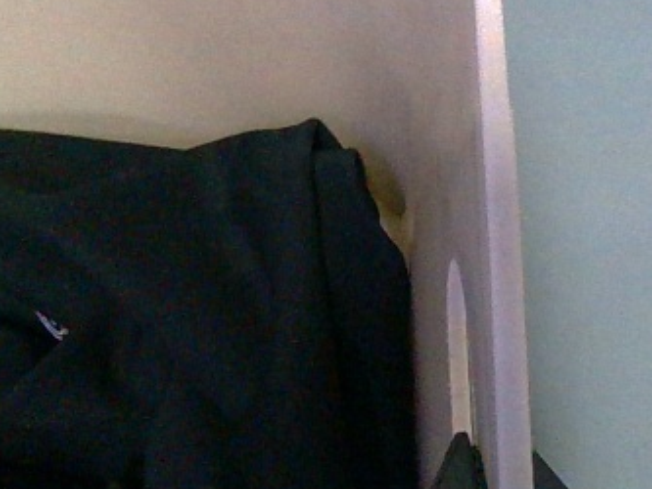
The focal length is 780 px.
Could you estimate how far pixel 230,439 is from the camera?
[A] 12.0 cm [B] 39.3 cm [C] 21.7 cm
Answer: [C] 21.7 cm
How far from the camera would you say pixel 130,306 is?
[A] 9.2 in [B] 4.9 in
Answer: [A] 9.2 in
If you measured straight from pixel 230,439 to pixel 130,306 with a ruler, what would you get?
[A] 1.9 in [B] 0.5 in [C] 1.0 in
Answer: [A] 1.9 in
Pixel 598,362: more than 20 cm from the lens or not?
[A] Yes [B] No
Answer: [A] Yes
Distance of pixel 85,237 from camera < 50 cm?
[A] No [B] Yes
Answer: [B] Yes
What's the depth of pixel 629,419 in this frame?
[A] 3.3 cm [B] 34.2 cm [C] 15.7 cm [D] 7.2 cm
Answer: [B] 34.2 cm
